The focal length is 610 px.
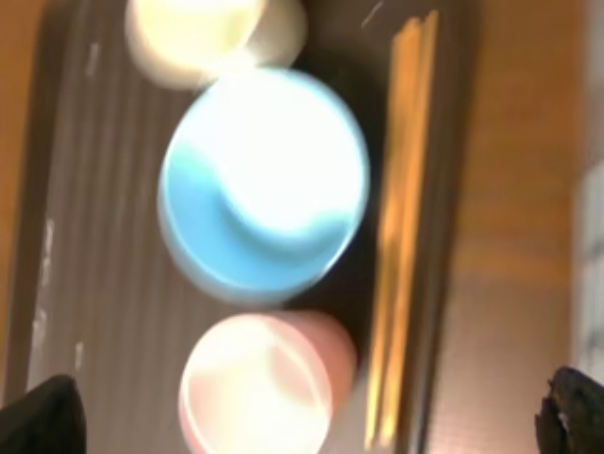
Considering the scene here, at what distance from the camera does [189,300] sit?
15.89 inches

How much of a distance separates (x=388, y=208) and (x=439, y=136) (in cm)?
4.9

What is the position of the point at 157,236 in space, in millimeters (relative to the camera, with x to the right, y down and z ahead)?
(-97, 6, 411)

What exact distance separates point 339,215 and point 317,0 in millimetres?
132

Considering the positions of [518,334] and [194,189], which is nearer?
[518,334]

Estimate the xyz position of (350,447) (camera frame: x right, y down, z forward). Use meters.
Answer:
(0.029, 0.130, 0.366)

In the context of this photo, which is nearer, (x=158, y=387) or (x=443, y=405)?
(x=443, y=405)

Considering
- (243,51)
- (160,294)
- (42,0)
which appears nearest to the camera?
(243,51)

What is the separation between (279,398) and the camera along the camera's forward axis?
0.324m

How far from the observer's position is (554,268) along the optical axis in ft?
1.055

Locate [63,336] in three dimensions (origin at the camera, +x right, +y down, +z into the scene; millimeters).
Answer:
(-172, 78, 442)

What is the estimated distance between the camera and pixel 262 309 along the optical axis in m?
0.384

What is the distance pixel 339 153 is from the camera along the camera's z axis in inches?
13.85

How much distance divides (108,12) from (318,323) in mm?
263

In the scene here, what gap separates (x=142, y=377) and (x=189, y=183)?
0.146m

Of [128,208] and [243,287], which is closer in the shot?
[243,287]

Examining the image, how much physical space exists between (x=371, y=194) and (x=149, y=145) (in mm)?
159

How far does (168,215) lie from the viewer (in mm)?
351

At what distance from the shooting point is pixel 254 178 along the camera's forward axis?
0.383m

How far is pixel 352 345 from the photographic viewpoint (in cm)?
36.0

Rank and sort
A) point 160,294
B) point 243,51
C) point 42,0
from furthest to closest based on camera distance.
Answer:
point 42,0 → point 160,294 → point 243,51

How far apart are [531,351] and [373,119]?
0.154 metres

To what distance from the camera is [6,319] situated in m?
0.461
